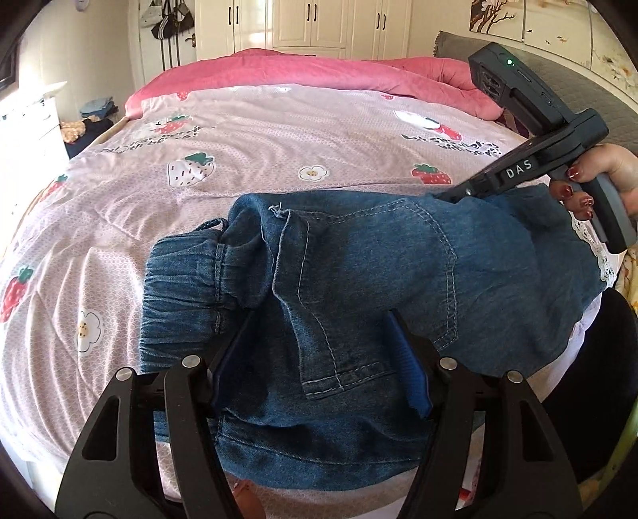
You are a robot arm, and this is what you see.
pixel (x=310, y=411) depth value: 8 cm
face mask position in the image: not visible
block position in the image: not visible
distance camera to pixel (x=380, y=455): 7 cm
